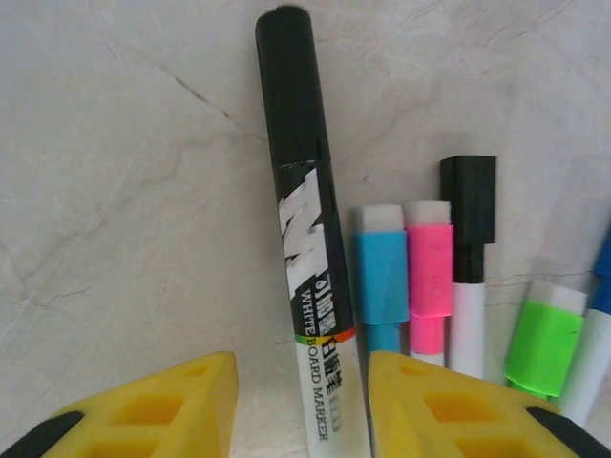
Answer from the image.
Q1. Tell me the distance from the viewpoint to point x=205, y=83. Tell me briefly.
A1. Approximately 100 mm.

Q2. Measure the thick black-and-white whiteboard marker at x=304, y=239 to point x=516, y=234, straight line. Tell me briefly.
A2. I get 69 mm.

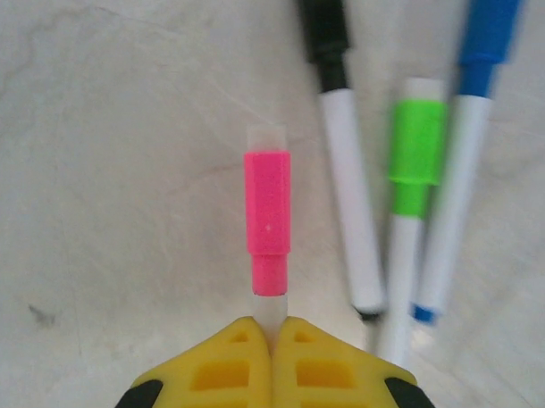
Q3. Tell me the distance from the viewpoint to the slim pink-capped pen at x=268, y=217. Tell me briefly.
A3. Approximately 82 mm.

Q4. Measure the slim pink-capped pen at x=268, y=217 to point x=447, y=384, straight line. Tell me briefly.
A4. I get 99 mm.

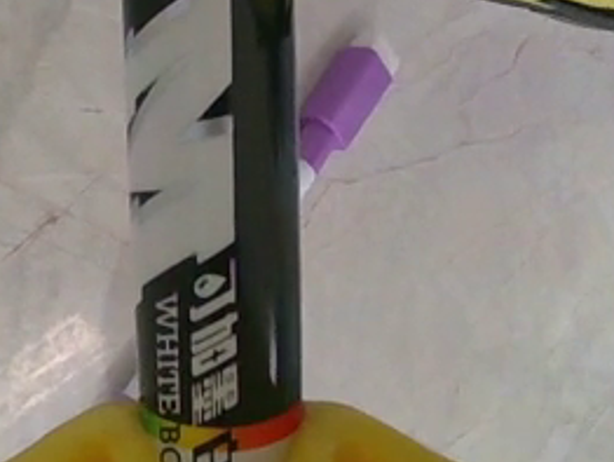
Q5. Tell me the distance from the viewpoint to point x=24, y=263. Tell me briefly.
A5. Approximately 177 mm.

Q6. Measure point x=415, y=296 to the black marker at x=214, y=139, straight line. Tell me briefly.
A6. I get 200 mm.

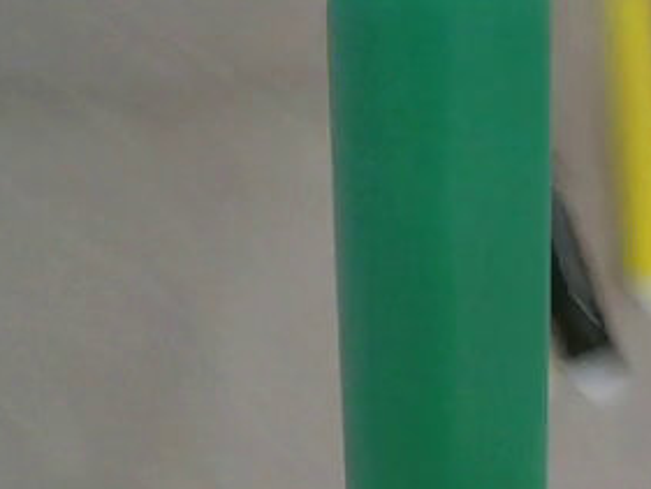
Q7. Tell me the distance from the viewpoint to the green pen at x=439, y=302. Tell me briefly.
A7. Approximately 61 mm.

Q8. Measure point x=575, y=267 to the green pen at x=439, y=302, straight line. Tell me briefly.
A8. I get 197 mm.

